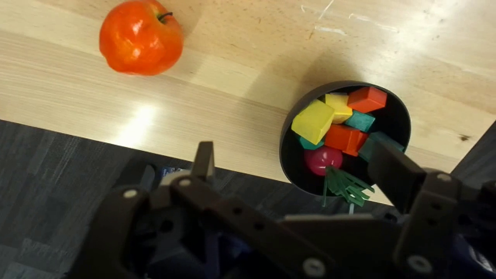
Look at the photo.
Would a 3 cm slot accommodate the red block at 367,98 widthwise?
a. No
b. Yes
a. No

